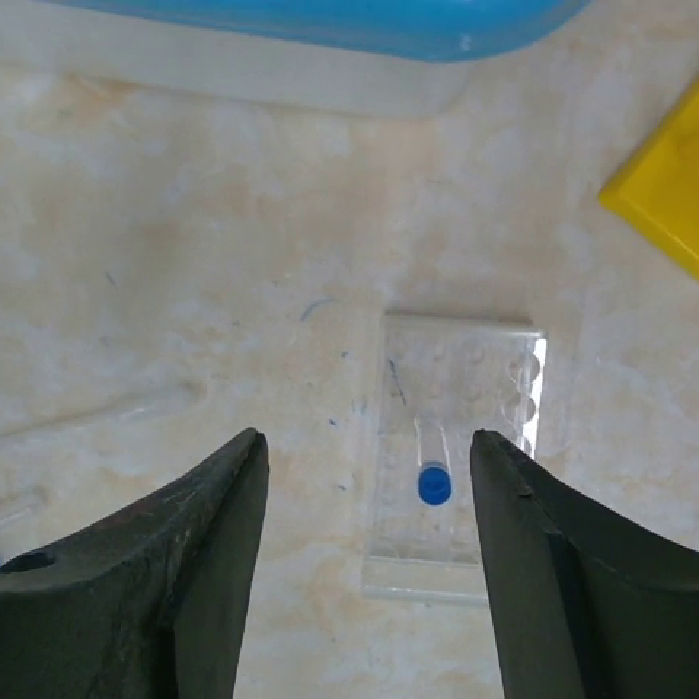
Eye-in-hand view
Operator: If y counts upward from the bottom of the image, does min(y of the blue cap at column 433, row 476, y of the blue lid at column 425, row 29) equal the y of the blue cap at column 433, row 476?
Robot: yes
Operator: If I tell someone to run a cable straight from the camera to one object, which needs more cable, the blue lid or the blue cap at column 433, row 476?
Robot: the blue cap
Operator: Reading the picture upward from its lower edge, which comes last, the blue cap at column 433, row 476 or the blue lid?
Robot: the blue lid
